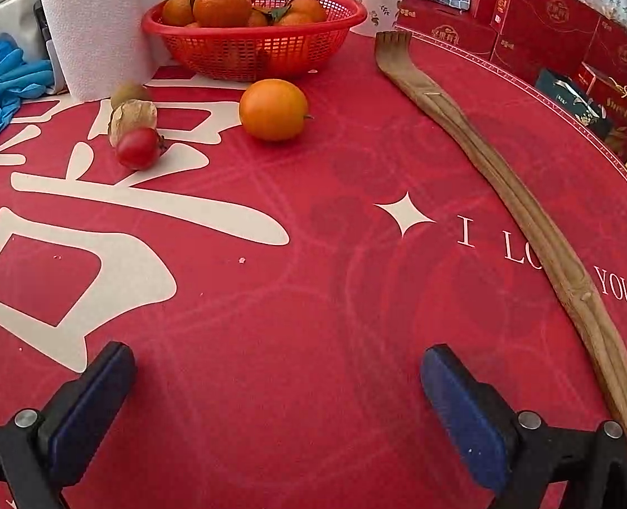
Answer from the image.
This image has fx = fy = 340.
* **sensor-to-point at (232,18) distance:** 18.4 centimetres
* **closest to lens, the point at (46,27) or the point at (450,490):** the point at (450,490)
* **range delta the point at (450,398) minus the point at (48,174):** -6.5 centimetres
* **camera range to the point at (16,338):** 10.1 centimetres
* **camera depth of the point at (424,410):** 10.8 centimetres
